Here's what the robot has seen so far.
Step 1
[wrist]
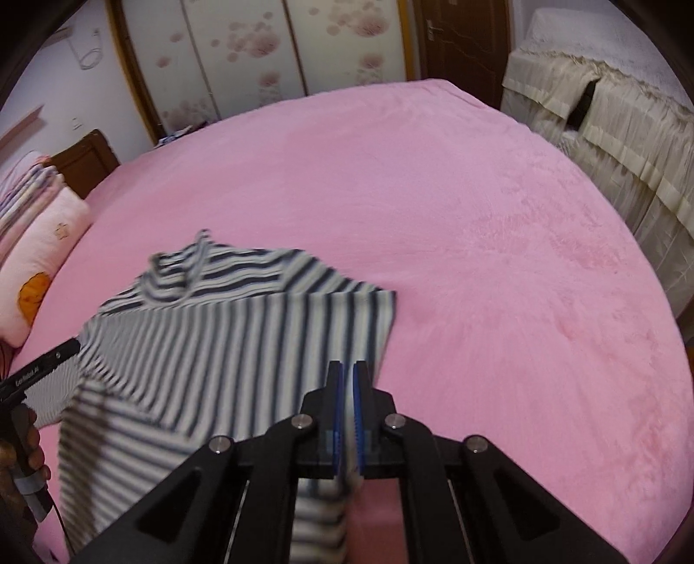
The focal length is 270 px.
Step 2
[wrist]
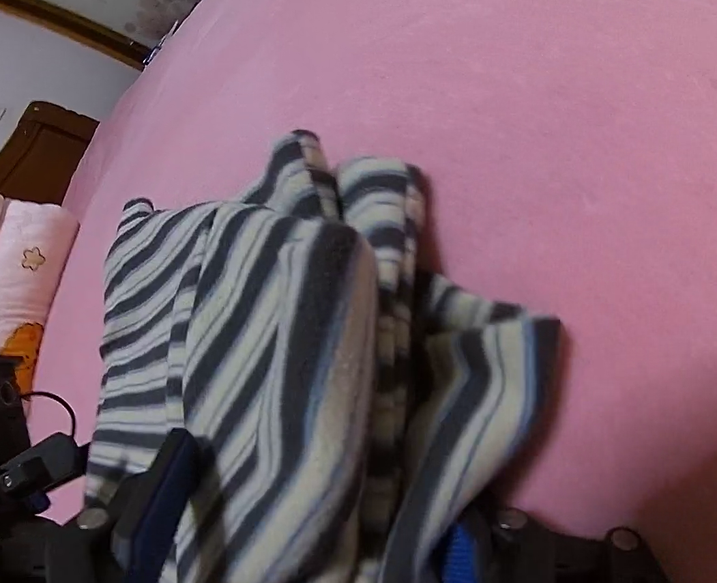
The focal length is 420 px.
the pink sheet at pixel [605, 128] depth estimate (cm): 8.3
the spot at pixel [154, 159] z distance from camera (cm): 44.9
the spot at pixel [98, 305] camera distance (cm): 41.8
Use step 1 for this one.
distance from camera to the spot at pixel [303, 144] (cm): 48.9
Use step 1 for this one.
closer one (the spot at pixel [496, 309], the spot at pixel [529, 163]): spot at pixel [496, 309]
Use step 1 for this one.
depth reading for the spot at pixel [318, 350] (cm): 19.8
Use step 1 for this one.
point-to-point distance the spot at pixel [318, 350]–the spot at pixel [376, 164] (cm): 30.9
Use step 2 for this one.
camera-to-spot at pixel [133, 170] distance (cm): 54.6
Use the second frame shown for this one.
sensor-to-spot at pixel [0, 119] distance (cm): 123.7
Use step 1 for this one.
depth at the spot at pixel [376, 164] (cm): 37.1
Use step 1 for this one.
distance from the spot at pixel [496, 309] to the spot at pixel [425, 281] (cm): 6.7
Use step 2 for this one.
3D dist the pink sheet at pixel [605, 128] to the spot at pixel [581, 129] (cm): 0.7
